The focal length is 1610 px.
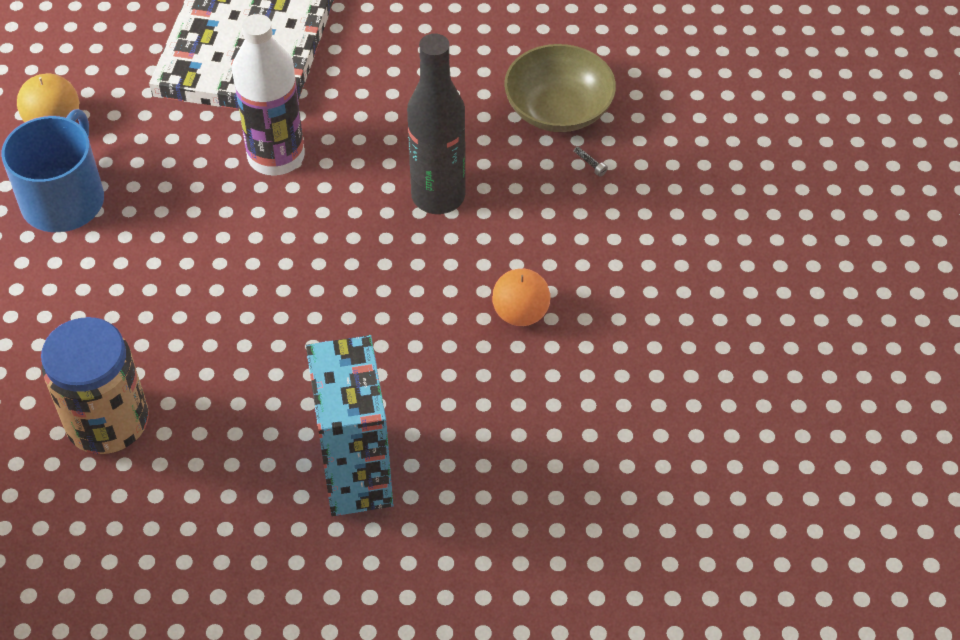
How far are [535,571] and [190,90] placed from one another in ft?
2.321

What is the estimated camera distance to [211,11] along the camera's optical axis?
191.3 centimetres

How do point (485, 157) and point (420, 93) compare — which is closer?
point (420, 93)

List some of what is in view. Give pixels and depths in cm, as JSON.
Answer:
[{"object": "bolt", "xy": [592, 162], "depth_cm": 179.7}, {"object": "bottle", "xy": [436, 132], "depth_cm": 165.7}]

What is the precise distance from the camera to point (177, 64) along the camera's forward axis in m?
1.863

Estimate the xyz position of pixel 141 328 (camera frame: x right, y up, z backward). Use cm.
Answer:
(-35.2, -0.9, -167.8)

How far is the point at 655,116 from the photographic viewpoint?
6.073ft

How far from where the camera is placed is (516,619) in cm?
149.2

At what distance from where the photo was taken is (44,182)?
1.682m

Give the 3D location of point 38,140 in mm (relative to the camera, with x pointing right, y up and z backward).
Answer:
(-480, 195, -1753)

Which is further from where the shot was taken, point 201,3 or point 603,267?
point 201,3

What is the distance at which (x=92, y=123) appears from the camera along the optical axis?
72.49 inches

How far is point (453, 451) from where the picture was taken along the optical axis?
1595 millimetres

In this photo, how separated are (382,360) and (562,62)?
44.8 cm

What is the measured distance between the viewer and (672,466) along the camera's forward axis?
158.6 centimetres

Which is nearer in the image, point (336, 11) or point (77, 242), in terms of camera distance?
point (77, 242)

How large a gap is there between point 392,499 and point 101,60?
0.695 meters

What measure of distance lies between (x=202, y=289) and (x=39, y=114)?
0.941 ft
